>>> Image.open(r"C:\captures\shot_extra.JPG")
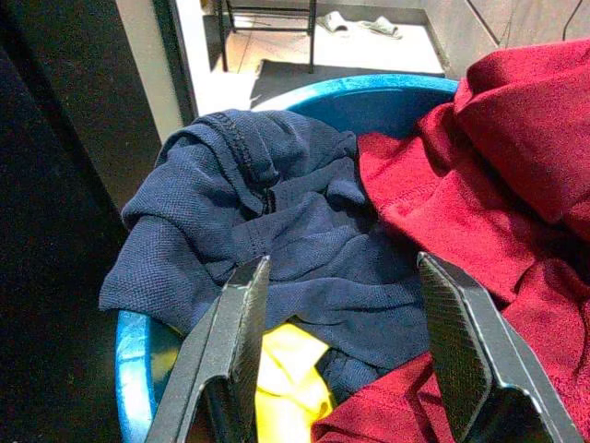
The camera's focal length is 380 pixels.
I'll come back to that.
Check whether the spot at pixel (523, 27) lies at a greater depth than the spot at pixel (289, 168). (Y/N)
Y
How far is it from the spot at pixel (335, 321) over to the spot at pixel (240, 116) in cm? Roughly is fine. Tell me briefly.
That's roughly 13cm.
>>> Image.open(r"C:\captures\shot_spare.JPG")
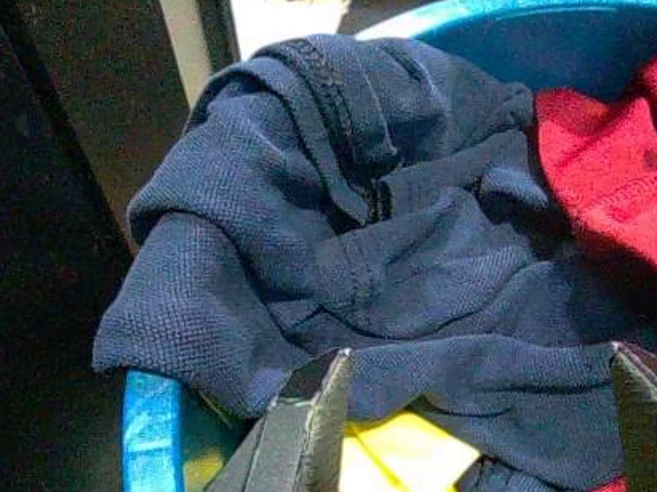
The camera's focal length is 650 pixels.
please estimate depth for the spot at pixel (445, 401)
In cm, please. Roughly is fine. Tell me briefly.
21cm, roughly.
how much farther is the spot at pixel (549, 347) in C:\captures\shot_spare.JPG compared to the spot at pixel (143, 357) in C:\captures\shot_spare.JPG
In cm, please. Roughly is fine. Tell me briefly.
About 5cm further away.
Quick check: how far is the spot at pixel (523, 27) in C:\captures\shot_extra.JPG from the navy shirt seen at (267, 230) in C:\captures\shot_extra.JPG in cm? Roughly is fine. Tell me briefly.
About 118cm apart.
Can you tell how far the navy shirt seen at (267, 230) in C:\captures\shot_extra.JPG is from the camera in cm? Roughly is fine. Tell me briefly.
That's 22cm.
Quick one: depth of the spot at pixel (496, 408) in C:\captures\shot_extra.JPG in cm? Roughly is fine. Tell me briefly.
Its depth is about 7cm.
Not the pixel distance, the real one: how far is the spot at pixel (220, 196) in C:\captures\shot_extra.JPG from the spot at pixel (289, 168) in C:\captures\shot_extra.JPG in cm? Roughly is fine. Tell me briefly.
5cm
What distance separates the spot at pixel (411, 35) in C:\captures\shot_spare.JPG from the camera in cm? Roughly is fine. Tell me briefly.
Estimated at 23cm.
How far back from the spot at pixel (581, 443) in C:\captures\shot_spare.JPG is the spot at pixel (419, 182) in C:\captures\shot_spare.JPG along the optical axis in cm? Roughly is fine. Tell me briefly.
Approximately 4cm.
